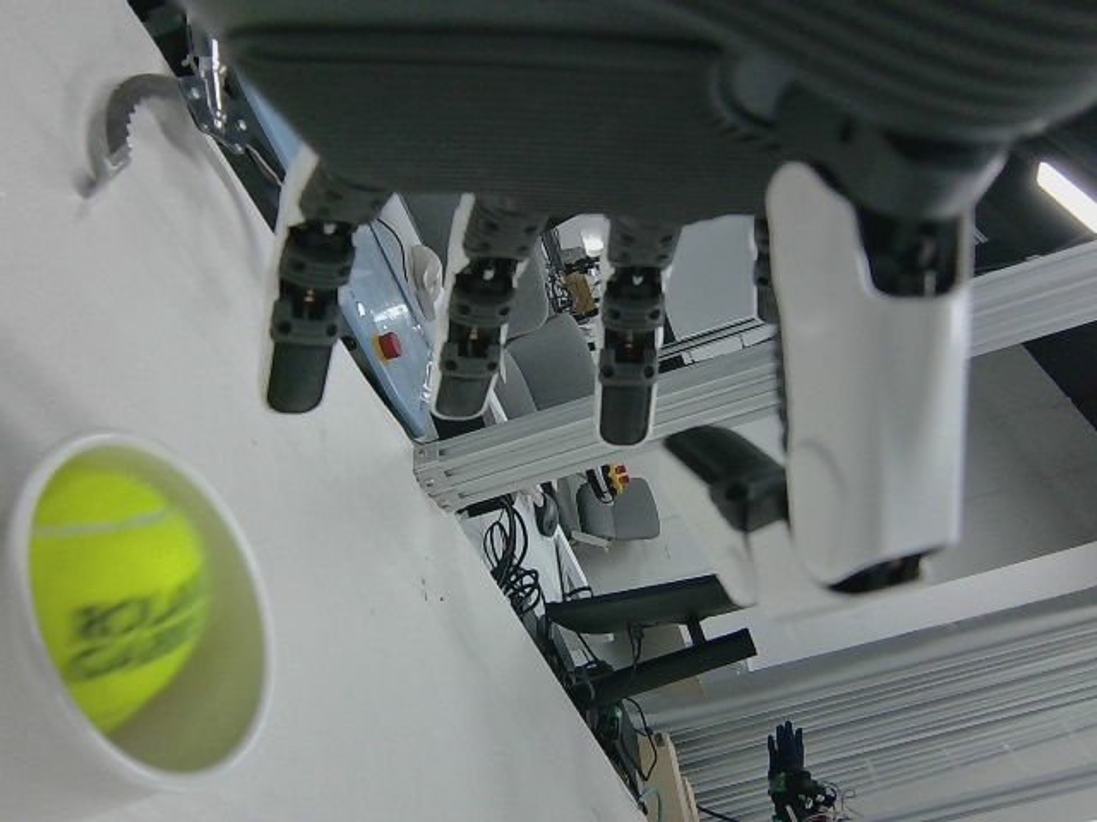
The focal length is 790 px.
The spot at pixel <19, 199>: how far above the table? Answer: 0.0 cm
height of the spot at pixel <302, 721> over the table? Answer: 0.0 cm
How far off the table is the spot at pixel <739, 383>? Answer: 29.4 cm
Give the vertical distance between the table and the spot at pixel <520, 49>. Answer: 22.6 cm
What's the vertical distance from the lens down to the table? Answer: 23.0 cm
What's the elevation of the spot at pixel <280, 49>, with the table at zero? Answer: 20.4 cm
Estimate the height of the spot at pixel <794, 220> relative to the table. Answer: 24.7 cm
